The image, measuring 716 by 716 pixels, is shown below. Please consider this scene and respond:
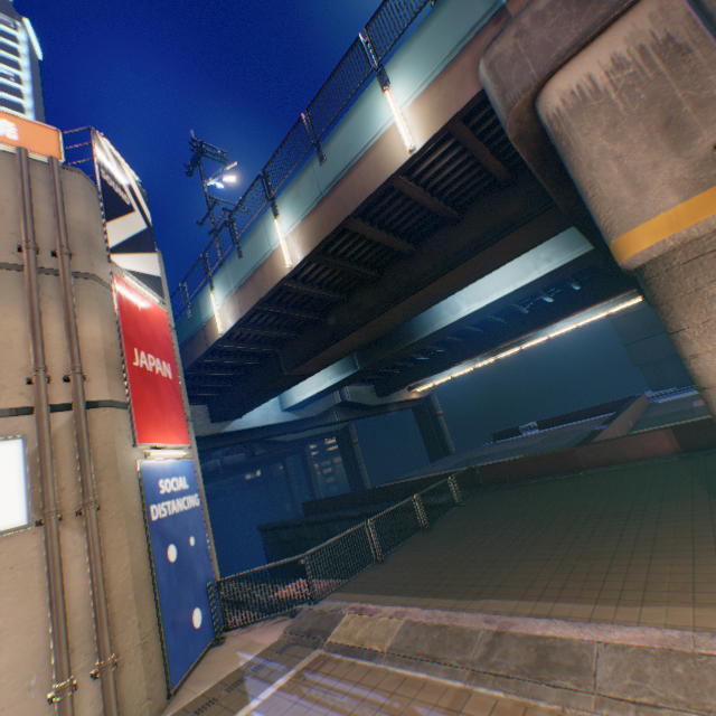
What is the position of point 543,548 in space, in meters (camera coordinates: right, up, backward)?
(4.06, -4.19, -7.86)

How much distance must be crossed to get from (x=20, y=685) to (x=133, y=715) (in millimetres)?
1806

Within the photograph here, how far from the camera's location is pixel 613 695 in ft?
12.8

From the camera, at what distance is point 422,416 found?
142ft

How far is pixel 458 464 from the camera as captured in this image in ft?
90.2

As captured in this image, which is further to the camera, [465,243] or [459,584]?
[465,243]

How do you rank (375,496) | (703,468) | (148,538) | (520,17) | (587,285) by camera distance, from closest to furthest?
1. (520,17)
2. (148,538)
3. (703,468)
4. (375,496)
5. (587,285)

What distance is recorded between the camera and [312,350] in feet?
53.0

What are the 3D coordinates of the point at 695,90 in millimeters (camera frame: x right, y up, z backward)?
(4277, 3397, -4539)

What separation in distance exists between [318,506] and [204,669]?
16735 millimetres

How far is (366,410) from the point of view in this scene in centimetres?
3559

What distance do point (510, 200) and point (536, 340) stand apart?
2395cm

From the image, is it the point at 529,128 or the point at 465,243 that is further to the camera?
the point at 465,243

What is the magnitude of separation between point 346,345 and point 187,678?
37.7ft

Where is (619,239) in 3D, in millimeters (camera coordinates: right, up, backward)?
(3765, 1701, -5160)

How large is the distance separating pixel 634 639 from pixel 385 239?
1017cm

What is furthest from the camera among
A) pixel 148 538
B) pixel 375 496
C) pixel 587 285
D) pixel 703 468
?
pixel 587 285

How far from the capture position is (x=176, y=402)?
10.2 metres

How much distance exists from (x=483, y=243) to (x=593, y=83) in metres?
5.49

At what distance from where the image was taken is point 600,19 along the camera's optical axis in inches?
202

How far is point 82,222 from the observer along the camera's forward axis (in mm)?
8438

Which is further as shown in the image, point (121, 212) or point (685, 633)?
point (121, 212)

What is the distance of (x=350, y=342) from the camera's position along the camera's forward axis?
15.7 meters
